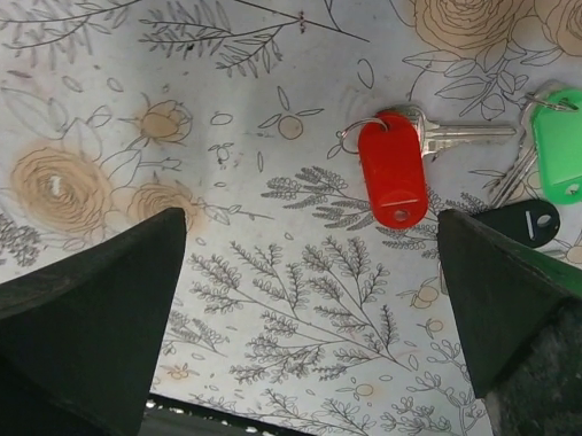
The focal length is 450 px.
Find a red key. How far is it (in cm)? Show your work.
Location: (392, 160)
Opposite edges: (364, 175), (423, 165)
Size in the image = sqrt((423 - 364)^2 + (175 - 165)^2) = 60 px
Physical size ≈ 2.2 cm
Depth = focal length * physical size / size in the image = 450 * 2.2 / 60 = 16.5 cm
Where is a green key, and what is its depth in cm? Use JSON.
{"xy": [567, 132], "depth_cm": 15.8}
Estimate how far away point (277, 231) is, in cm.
18.6
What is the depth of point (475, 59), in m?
0.153
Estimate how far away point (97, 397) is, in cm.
9.0
